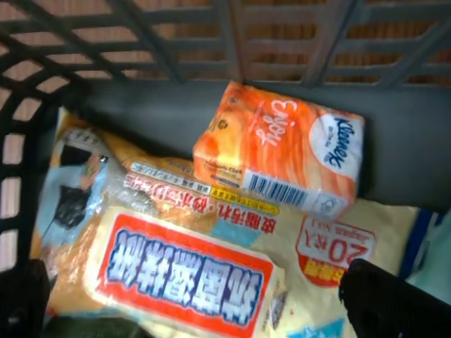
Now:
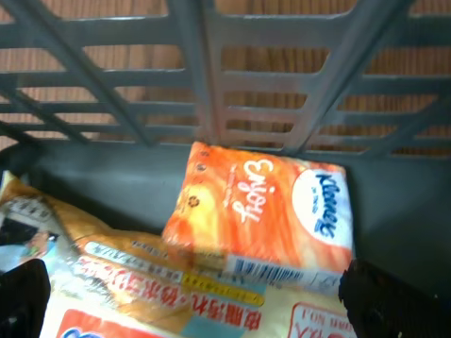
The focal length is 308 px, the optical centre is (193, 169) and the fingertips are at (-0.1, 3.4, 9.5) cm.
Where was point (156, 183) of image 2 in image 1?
[188, 118]
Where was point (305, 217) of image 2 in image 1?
[317, 148]
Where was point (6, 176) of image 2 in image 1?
[61, 111]
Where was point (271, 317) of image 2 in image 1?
[284, 224]
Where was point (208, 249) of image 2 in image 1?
[229, 163]
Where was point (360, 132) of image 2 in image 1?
[372, 61]
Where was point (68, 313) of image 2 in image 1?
[119, 217]
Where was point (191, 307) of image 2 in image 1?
[217, 213]
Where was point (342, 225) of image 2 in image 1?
[351, 160]
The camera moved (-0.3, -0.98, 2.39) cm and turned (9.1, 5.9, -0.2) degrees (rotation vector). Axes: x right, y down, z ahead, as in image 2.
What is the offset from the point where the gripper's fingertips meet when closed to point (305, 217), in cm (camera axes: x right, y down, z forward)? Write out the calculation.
Match in image 1: (317, 148)
Lens distortion: small
Without the rotation = (317, 148) rotated by (-9.1, -5.9, 0.2) degrees = (282, 197)
Disparity in x = 282 − 305 = -23 px
Pixels from centre = 282 − 193 = 89 px
Depth = (focal length × move right − pixels from centre × move ahead) ÷ disparity = (308 × (-0.3) − 89 × 2.39) ÷ (-23) = (-92.4 − 212.71) ÷ (-23) = -305.11 ÷ (-23) = 13.3 cm
Right of the camera = (x − centre x) × depth ÷ focal length = (305 − 193) × 13.3 ÷ 308 = 4.8 cm
Down from the camera = (y − centre y) × depth ÷ focal length = (217 − 169) × 13.3 ÷ 308 = 2.1 cm
Offset = (right, down, depth) − fingertips = (4.8, 2.1, 13.3) − (-0.1, 3.4, 9.5) = (4.9, -1.3, 3.8) cm
Between the fingers? no
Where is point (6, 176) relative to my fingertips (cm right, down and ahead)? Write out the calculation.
Match in image 1: (61, 111)
Lens distortion: small, but the shift is too small to rely on once the turn is undone
Depth ≈ 15.9 cm
Right of the camera ≈ -9.8 cm
Down from the camera ≈ 0.3 cm
Offset = (right, down, depth) − fingertips = (-9.8, 0.3, 15.9) − (-0.1, 3.4, 9.5) = (-9.7, -3.1, 6.4) cm
Between the fingers? no
